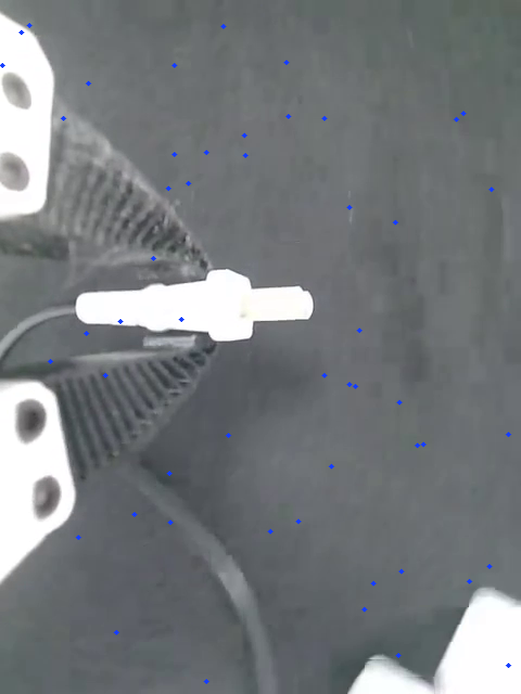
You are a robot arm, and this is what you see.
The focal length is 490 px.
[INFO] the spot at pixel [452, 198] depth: 14 cm
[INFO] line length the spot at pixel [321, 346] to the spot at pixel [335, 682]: 11 cm
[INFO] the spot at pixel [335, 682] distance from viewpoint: 15 cm
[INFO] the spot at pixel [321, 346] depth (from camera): 14 cm
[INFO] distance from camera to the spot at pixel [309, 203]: 14 cm
